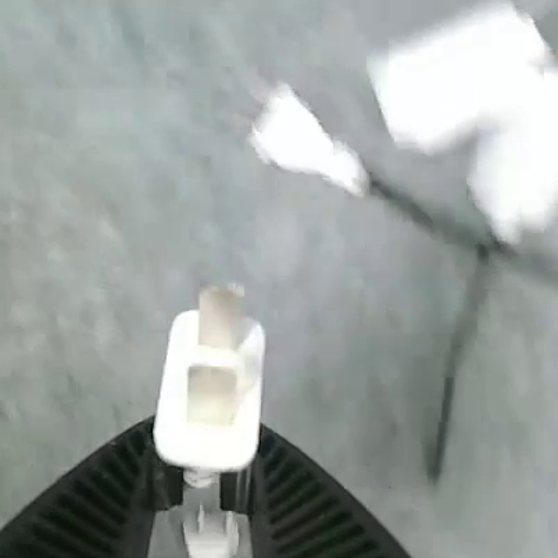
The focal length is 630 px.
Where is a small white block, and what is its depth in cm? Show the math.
Position in the image: (442, 83)
Endpoints: (383, 116), (541, 37)
Apparent size = sqrt((541 - 383)^2 + (116 - 37)^2) = 177 px
Physical size ≈ 6.7 cm
Depth = focal length * physical size / apparent size = 630 * 6.7 / 177 = 23.8 cm
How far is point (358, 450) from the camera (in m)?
0.300
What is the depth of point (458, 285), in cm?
27.3
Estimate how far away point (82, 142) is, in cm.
22.8
